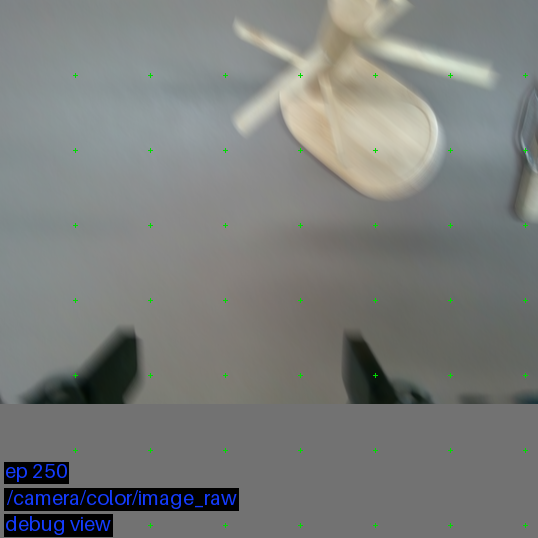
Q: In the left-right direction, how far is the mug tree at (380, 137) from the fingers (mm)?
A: right 160mm
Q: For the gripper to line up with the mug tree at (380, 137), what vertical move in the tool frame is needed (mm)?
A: up 145mm
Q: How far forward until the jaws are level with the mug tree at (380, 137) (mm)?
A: about 305mm
